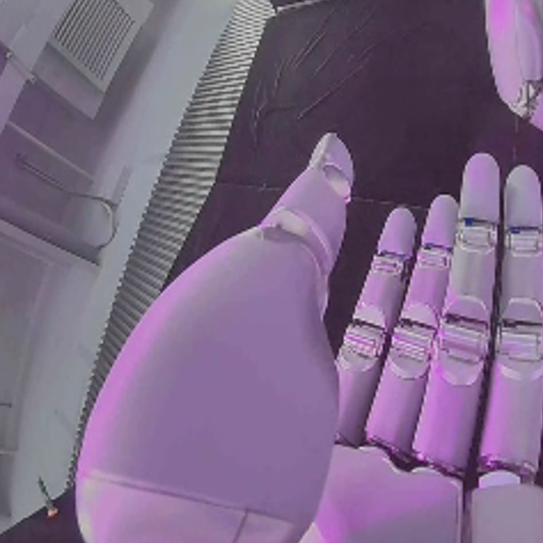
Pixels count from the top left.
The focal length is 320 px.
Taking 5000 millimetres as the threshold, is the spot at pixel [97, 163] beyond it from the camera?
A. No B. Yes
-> A
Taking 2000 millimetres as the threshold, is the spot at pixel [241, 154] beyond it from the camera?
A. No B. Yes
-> A
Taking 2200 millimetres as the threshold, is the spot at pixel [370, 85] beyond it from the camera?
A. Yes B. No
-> B
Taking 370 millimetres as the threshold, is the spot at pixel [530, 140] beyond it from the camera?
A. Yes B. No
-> A
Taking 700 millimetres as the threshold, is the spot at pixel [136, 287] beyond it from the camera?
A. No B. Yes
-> B
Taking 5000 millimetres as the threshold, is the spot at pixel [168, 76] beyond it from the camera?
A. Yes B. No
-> B
